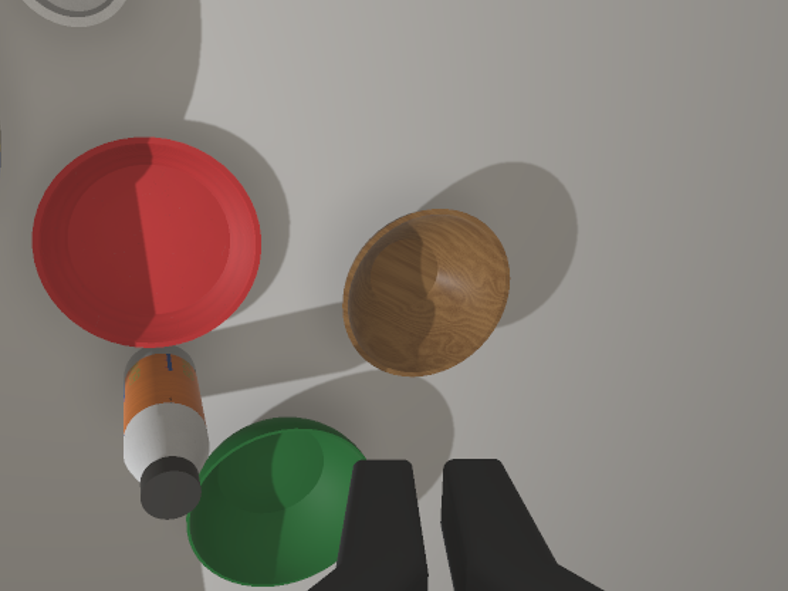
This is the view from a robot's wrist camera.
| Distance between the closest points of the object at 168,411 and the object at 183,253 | 5 mm |
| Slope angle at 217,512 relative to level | 52 deg |
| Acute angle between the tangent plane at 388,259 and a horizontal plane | 1 deg |
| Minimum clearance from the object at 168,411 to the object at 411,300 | 100 mm |
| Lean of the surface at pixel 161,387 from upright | 0 deg |
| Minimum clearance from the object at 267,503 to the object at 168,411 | 25 mm |
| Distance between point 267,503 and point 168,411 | 178 mm |
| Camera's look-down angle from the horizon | 60 deg |
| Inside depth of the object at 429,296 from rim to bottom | 45 mm |
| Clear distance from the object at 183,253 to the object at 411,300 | 56 mm |
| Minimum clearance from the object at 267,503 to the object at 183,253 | 70 mm |
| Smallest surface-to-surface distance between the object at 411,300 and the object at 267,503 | 53 mm |
